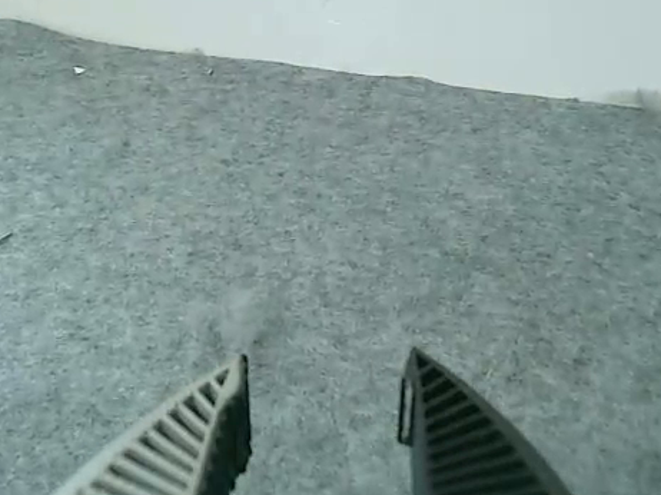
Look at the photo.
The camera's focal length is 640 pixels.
The spot at pixel x=192, y=293 vs the spot at pixel x=328, y=451, which is nearer the lens? Return JSON. -> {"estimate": "spot at pixel x=328, y=451"}
The spot at pixel x=324, y=431 vs the spot at pixel x=148, y=162, which is nearer the lens? Return JSON. -> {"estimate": "spot at pixel x=324, y=431"}
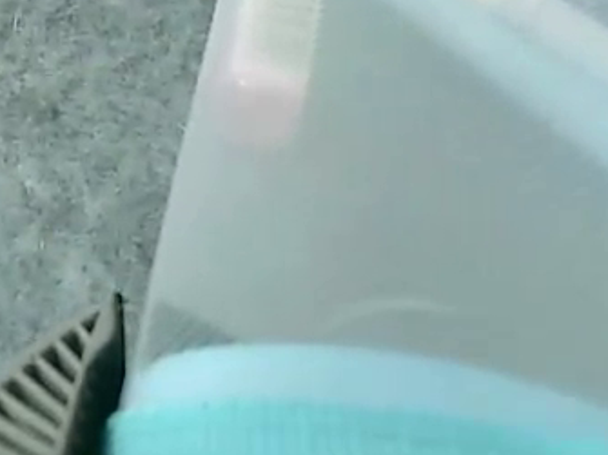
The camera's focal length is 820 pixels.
The spot at pixel x=9, y=209 vs the spot at pixel x=565, y=209, which is nearer the lens? Return JSON. -> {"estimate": "spot at pixel x=565, y=209"}
